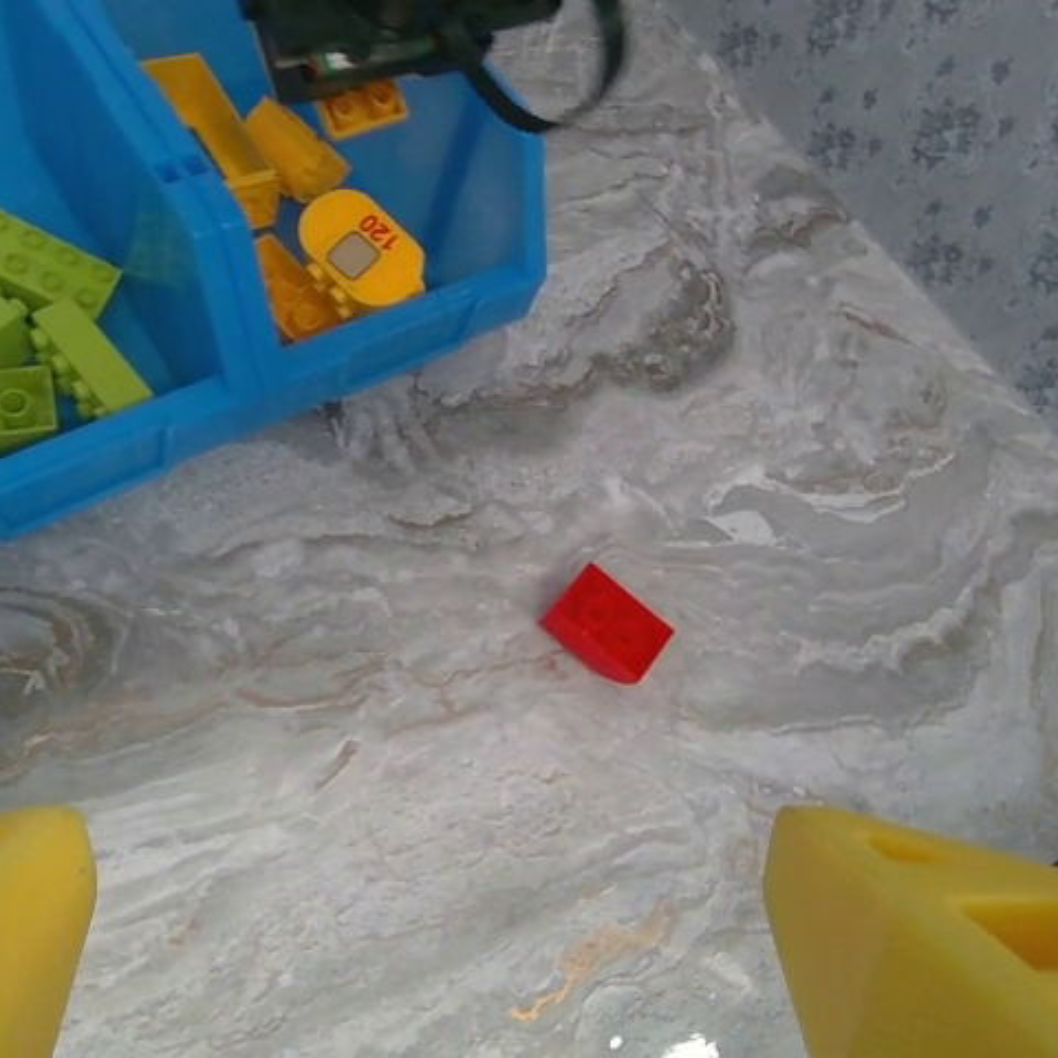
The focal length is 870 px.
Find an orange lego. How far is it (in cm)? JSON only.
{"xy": [369, 109], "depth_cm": 31.8}
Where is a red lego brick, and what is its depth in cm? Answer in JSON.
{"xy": [598, 618], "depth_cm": 37.2}
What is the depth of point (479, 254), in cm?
41.9
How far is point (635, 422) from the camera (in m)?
0.451
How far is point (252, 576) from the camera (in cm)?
37.3
